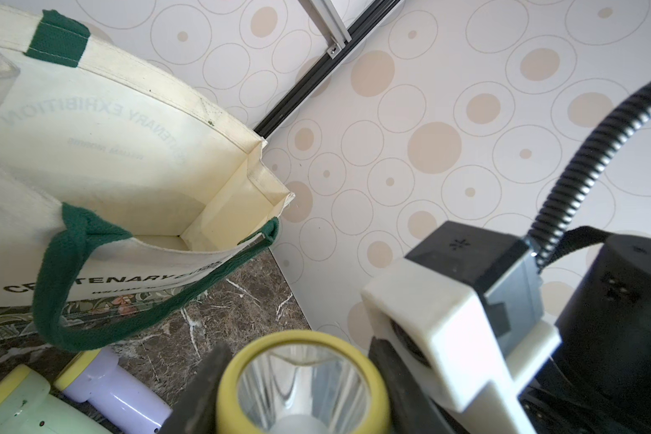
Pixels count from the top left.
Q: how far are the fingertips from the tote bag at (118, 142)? Close to 13.3 inches.
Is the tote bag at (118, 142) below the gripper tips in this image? No.
